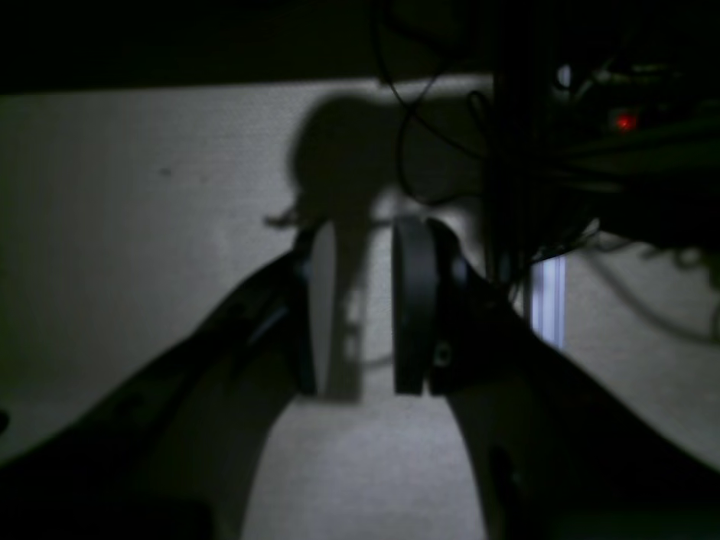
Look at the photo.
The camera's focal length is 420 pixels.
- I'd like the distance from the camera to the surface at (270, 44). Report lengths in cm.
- About 23.3 cm.
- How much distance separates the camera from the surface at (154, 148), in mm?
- About 250 mm.
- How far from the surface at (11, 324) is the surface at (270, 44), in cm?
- About 25.0 cm.
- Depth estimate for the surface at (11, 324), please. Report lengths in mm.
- About 284 mm.
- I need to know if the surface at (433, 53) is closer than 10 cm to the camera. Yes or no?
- No.
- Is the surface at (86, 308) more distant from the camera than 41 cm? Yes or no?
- No.
